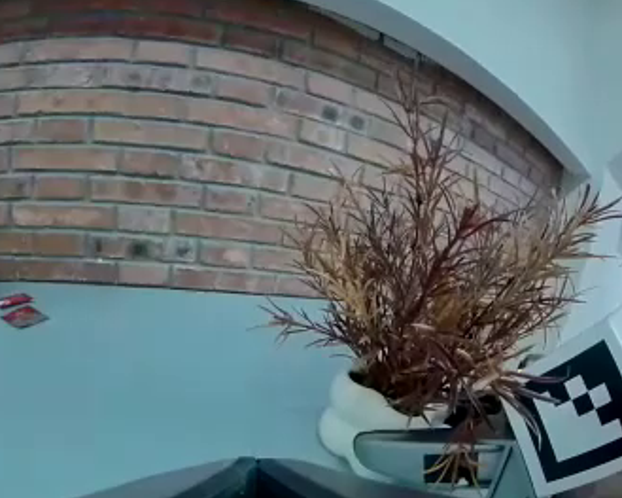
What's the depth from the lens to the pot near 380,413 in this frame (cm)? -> about 19.9cm
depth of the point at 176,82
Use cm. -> about 51.9cm
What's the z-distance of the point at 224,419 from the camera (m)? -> about 0.228m
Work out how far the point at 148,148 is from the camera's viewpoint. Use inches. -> about 20.3in
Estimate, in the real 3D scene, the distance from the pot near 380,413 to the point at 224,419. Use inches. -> about 5.7in
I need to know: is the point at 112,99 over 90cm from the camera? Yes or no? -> no
